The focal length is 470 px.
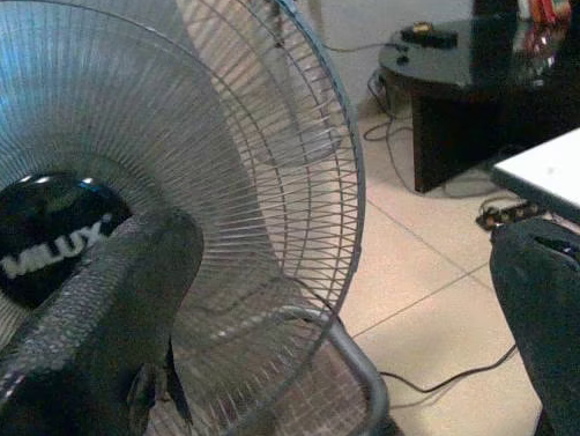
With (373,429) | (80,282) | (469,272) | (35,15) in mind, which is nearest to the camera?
(80,282)

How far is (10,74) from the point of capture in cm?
21.5

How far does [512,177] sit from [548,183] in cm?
3.0

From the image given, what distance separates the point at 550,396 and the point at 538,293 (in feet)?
0.055

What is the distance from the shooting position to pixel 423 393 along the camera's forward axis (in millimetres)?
893

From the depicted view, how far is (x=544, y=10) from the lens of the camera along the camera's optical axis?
3.849 ft

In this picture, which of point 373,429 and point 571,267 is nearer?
point 571,267

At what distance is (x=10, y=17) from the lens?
0.684 feet

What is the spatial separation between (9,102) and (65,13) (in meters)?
0.048

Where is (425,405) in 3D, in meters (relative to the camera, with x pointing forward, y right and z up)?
(0.884, 0.253, -0.348)

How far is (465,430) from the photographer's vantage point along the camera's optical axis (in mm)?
849

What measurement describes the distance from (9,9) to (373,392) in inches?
17.28

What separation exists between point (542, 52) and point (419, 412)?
82.0 cm

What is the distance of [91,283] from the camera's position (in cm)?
6.8

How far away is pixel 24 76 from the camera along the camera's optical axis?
0.710 ft

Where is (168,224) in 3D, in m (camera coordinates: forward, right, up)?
(0.094, -0.024, -0.001)

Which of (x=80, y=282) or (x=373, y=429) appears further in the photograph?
(x=373, y=429)

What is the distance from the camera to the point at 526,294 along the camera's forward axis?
84mm

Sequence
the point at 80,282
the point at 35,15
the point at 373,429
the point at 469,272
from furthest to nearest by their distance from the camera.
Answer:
the point at 469,272 > the point at 373,429 > the point at 35,15 > the point at 80,282

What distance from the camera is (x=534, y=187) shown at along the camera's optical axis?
397mm

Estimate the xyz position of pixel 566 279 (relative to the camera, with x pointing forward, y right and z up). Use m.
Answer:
(0.074, 0.044, -0.010)

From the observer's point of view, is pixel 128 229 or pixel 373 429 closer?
pixel 128 229

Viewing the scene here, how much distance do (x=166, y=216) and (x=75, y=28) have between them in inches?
6.42
